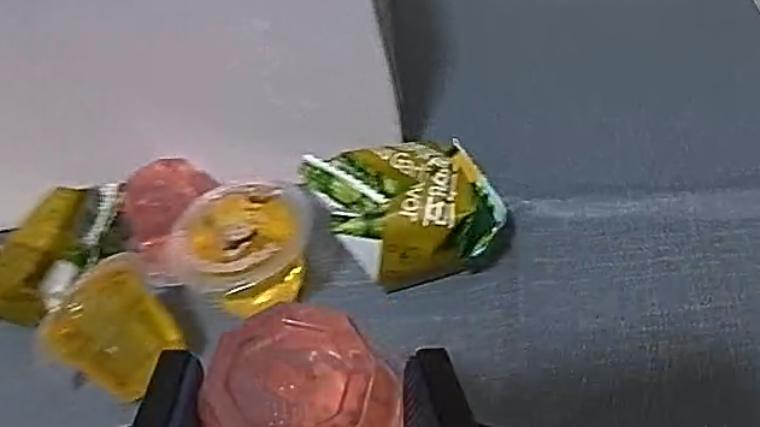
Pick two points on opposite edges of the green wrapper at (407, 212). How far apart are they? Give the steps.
True size: about 4.5 cm
Endpoints: (394, 145), (422, 283)
Apparent size = sqrt((422 - 394)^2 + (283 - 145)^2) = 141 px
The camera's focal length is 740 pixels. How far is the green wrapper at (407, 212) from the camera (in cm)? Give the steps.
Distance from the camera = focal length * true size / apparent size = 740 * 4.5 / 141 = 23.6 cm
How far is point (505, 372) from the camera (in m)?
0.203
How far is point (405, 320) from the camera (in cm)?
22.7
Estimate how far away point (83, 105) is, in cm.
25.9
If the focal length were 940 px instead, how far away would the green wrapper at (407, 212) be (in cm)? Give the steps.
Distance from the camera = focal length * true size / apparent size = 940 * 4.5 / 141 = 30.0 cm
